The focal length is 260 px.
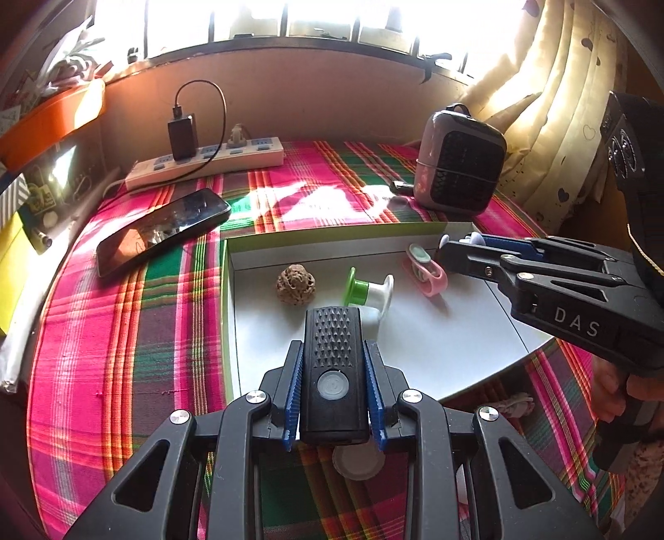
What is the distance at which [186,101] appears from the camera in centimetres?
33.9

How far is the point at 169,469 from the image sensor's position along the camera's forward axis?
0.042 metres

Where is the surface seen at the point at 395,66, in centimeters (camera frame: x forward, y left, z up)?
(37.4, -13.0, 44.3)

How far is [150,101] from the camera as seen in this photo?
304 mm

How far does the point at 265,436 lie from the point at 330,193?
28.7cm

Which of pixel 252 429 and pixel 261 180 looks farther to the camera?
pixel 261 180

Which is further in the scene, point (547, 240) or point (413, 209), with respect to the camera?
point (413, 209)

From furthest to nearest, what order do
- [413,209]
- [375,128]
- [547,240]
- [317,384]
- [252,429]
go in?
[375,128] → [413,209] → [547,240] → [317,384] → [252,429]

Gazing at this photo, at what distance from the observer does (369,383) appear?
0.092 meters

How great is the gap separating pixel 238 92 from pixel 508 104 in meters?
0.568

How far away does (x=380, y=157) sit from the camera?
0.423 m

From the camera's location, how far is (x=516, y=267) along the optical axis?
0.095 meters

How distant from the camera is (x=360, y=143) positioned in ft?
1.542

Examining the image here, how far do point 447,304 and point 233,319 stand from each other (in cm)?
17.3

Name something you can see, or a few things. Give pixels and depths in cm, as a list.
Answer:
- phone (162,231): 21.7 cm
- black flashlight (334,374): 10.1 cm
- green-and-white spool (367,293): 17.4 cm
- carved walnut (295,285): 17.1 cm
- plaid cloth (125,332): 15.3 cm
- white tray (436,353): 17.5 cm

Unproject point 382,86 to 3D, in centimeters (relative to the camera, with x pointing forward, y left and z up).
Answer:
(40.8, -10.5, 40.6)

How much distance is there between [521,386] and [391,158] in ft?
1.379

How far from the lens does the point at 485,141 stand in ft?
0.751
